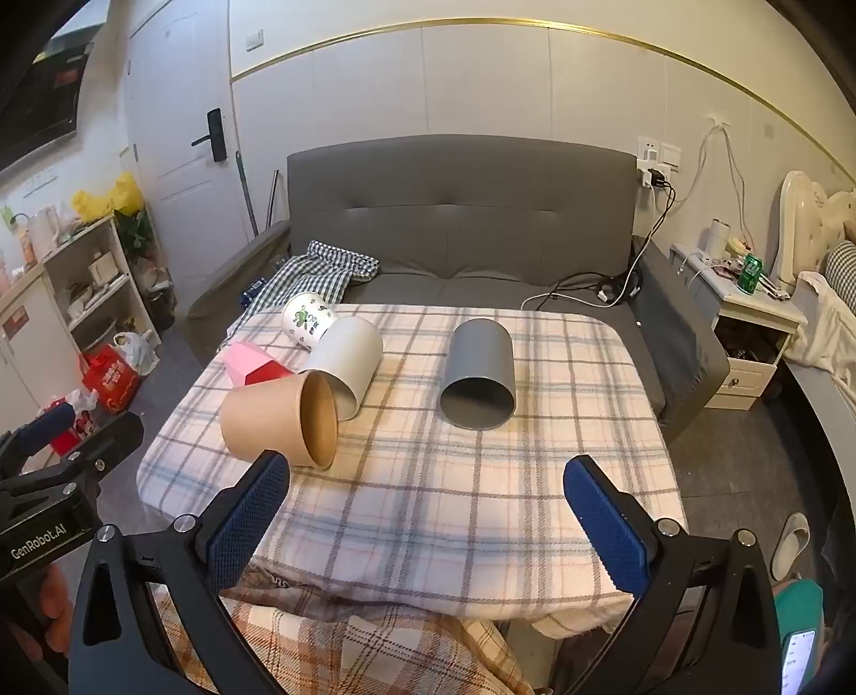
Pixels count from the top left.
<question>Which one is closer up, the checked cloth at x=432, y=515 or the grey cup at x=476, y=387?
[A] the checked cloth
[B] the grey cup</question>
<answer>A</answer>
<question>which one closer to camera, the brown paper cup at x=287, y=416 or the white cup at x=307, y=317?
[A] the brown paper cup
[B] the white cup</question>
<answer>A</answer>
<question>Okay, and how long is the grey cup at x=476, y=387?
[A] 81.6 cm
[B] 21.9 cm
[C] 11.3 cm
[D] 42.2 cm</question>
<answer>C</answer>
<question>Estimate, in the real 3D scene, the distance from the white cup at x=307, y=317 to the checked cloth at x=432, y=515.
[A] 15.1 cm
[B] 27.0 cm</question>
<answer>B</answer>
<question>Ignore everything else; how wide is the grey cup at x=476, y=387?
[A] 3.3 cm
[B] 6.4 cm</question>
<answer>B</answer>
